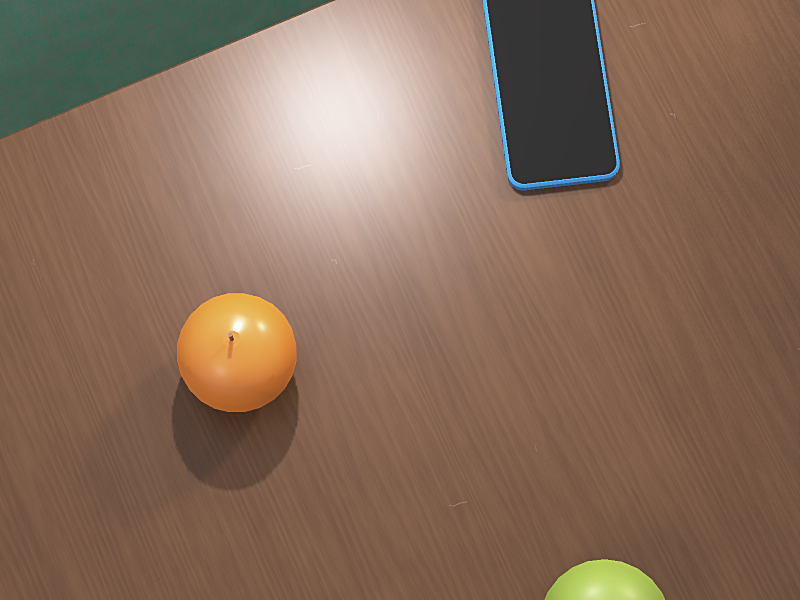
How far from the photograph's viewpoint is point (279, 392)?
110.0 cm

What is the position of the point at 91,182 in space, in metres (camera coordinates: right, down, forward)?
(-0.192, -0.073, 1.168)

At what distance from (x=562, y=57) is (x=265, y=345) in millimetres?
273

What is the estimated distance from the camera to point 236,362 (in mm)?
1072

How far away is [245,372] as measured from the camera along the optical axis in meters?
1.073

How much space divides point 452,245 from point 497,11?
6.12 inches

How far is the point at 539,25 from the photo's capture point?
1.185 meters

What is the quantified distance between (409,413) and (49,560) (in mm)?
230

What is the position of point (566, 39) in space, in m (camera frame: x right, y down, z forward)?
(0.105, -0.164, 1.183)

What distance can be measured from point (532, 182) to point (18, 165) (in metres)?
0.321

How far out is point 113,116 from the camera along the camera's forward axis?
1.180 metres

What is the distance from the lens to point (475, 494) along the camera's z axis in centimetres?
111.4

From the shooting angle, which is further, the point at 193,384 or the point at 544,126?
the point at 544,126

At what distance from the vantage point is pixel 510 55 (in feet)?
3.872

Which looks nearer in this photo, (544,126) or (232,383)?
(232,383)

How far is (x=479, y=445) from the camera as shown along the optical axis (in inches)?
44.18

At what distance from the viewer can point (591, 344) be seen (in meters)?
1.138

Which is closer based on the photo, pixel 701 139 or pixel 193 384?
pixel 193 384

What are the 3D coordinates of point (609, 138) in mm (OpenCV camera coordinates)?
(130, -100, 1165)

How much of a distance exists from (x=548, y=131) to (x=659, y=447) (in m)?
0.208

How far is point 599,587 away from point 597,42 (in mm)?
353
